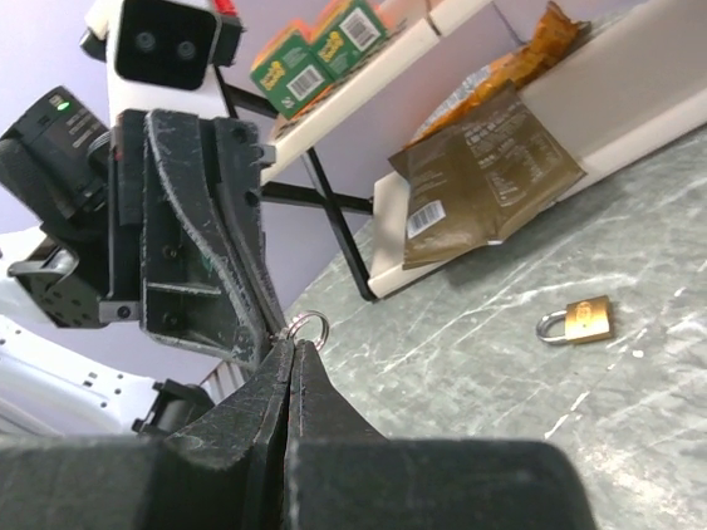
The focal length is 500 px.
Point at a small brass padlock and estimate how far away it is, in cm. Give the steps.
Pixel: (588, 317)
Endpoints: (537, 331), (611, 316)
Apparent size = sqrt((611 - 537)^2 + (331 - 316)^2) = 76 px
Real size ≈ 6.1 cm
Depth = focal length * real size / apparent size = 500 * 6.1 / 76 = 40.1 cm
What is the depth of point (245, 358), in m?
0.173
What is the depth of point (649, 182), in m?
0.439
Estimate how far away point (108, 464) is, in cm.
3.3
